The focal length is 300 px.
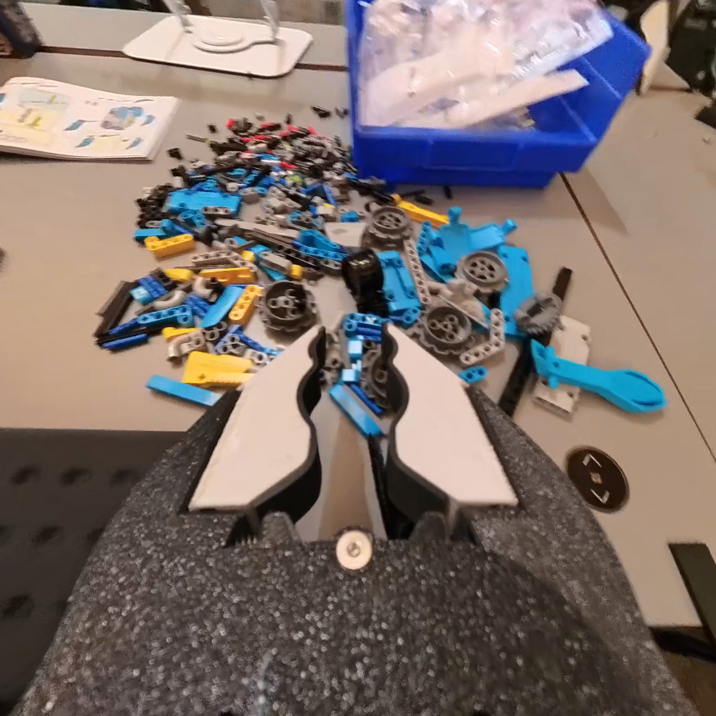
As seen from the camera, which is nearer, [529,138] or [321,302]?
[321,302]

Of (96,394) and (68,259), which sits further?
(68,259)

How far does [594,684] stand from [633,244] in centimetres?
34.5

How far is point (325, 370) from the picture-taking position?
19.2 centimetres

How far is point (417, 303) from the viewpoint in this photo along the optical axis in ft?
0.700

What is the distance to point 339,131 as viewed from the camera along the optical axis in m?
0.337

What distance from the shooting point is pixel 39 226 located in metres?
0.243

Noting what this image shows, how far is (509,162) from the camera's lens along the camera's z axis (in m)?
0.259

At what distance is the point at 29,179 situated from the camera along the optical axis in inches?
10.63

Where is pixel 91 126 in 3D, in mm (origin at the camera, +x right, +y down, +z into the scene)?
(-273, -237, 308)

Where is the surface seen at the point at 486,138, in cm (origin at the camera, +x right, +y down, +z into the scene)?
(10.3, -17.7, 24.3)

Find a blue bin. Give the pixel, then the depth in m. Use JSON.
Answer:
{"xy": [484, 151], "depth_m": 0.251}

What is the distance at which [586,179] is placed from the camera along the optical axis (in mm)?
312

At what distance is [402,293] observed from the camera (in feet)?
0.734

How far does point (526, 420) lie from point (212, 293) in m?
0.224

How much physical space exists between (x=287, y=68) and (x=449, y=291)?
1.375 feet

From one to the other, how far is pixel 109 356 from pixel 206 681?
8.29 inches

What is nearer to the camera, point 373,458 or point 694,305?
point 373,458
